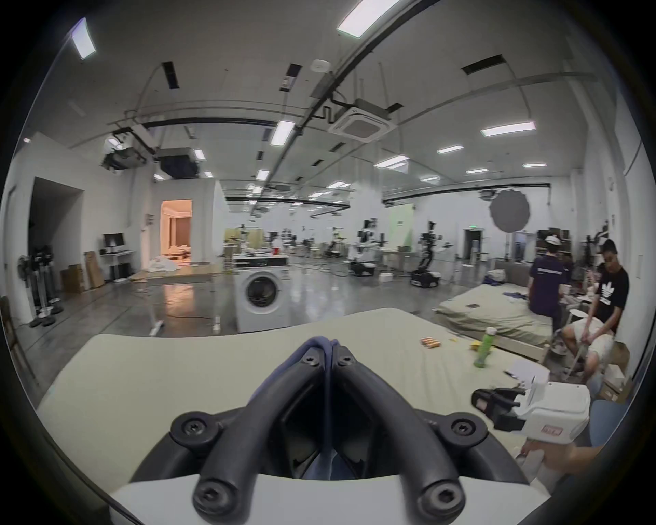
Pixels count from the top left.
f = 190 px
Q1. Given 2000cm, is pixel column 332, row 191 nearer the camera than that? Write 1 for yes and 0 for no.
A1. 1

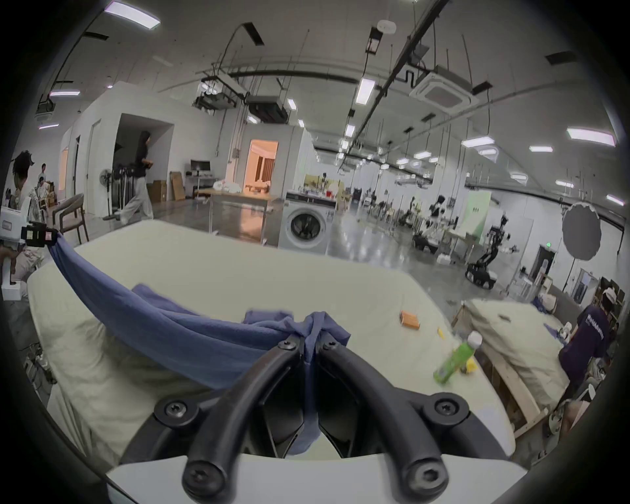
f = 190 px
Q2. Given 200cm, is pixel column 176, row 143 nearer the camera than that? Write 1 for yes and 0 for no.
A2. 0

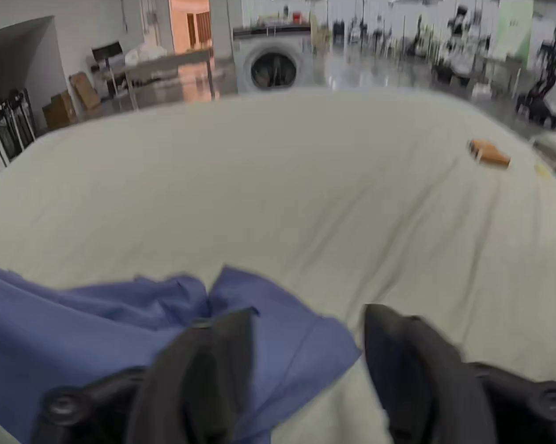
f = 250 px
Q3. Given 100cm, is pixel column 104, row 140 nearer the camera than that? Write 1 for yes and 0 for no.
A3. 1

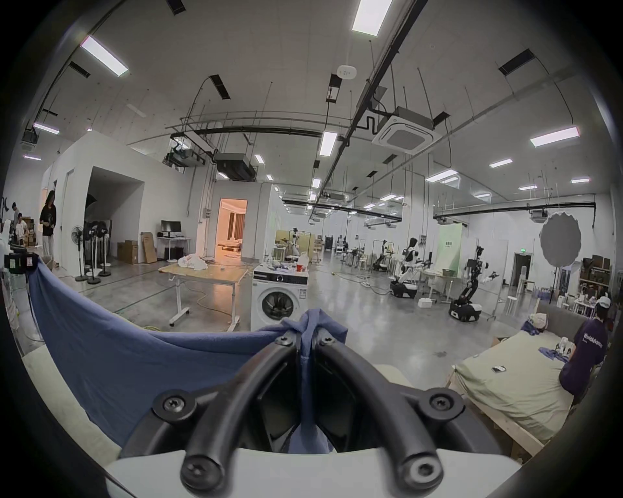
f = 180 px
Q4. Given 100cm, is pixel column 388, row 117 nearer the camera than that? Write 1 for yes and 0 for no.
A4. 0

